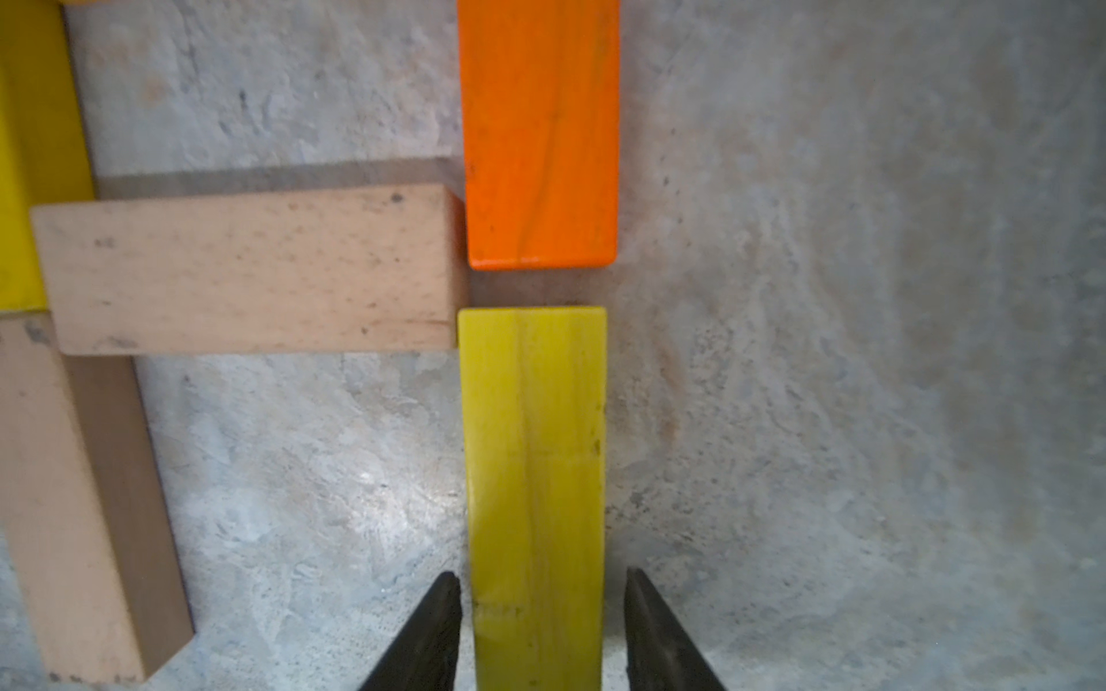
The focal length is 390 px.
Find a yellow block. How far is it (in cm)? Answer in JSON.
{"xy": [536, 478], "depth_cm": 8.0}
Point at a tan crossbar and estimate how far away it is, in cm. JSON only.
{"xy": [251, 269], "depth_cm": 8.0}
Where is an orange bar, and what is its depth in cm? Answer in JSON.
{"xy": [539, 131], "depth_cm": 7.1}
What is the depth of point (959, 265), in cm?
8.4
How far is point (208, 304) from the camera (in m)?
0.081
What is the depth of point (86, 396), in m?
0.090
